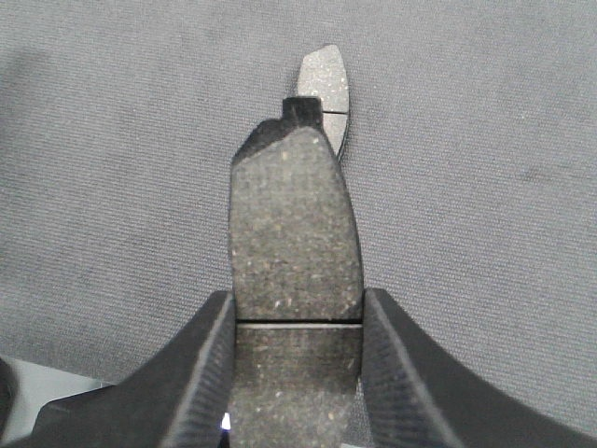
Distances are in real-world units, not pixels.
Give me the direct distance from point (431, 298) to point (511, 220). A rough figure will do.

Approximately 7 cm.

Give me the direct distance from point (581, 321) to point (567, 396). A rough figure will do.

Approximately 4 cm.

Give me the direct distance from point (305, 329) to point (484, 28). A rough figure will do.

Approximately 28 cm.

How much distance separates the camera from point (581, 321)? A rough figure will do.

Approximately 25 cm.

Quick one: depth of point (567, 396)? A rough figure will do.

Approximately 25 cm.

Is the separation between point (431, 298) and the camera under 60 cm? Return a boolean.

True

